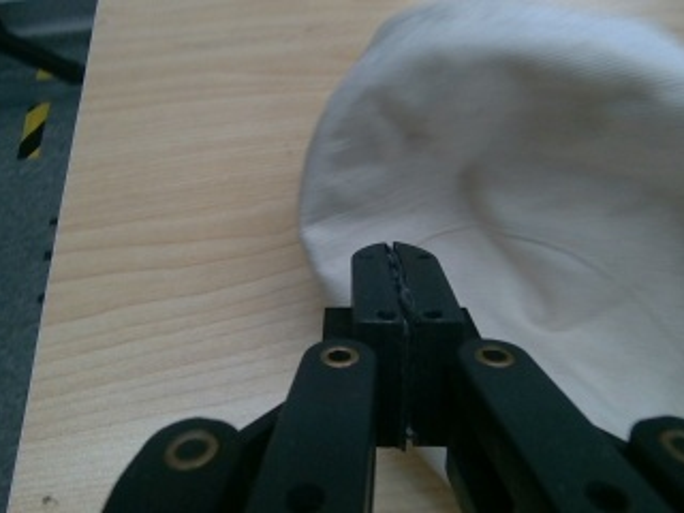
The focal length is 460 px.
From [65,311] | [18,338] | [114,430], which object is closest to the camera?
[114,430]

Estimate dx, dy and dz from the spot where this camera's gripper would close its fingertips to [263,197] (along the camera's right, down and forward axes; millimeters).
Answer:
(-45, -33, 95)

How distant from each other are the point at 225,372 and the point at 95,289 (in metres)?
0.067

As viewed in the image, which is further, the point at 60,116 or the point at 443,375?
the point at 60,116

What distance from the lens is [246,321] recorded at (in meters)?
0.177

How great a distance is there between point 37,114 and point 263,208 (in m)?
1.257

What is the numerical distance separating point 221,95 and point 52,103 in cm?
119.7

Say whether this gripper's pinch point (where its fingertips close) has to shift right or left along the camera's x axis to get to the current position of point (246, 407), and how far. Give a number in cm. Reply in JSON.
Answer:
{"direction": "left", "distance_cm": 4.3}

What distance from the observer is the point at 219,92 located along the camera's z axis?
244mm

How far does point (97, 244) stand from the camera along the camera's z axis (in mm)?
196

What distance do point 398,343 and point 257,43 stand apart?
0.779 ft

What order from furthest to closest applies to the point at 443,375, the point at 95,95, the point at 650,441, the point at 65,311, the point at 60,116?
the point at 60,116
the point at 95,95
the point at 65,311
the point at 443,375
the point at 650,441

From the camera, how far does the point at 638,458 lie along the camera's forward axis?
0.057 meters

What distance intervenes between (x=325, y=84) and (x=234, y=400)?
16.7 cm

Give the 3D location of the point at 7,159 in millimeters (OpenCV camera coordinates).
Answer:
(-794, -231, 1085)

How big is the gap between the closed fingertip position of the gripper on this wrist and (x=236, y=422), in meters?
0.082

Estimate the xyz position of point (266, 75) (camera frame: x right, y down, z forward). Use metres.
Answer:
(-0.041, -0.098, 0.251)

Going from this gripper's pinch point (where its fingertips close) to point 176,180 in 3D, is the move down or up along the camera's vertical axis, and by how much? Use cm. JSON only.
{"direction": "up", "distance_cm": 4.2}

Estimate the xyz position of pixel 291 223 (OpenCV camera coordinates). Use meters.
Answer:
(-0.022, -0.014, 0.200)

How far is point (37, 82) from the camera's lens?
1.221 metres

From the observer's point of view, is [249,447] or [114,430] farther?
[114,430]

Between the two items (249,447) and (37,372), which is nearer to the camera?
(249,447)

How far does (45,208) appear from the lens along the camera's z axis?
1009 mm

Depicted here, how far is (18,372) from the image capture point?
82.5 centimetres

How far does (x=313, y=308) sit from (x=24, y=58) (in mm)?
1283

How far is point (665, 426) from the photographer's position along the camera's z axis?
0.193 ft

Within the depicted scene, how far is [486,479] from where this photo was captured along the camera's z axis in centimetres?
6.8
